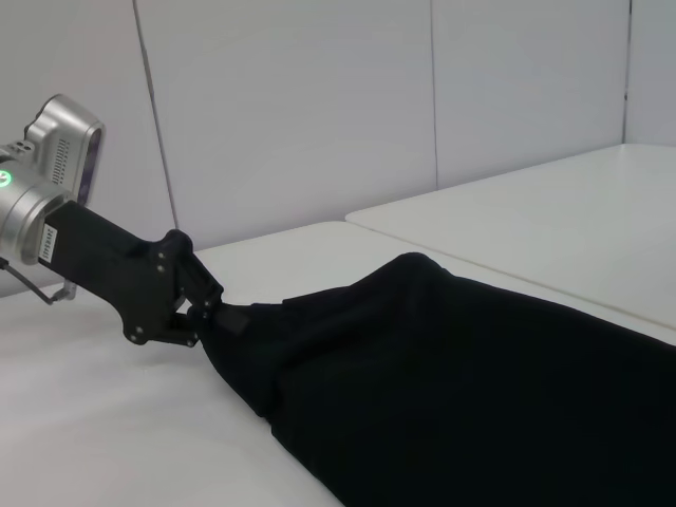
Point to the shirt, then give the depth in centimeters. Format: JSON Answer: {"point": [475, 381], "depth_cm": 40.4}
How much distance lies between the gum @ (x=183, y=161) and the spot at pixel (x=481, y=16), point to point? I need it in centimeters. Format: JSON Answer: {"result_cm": null}
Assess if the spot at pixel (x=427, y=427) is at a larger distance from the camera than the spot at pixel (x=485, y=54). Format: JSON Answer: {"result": false}
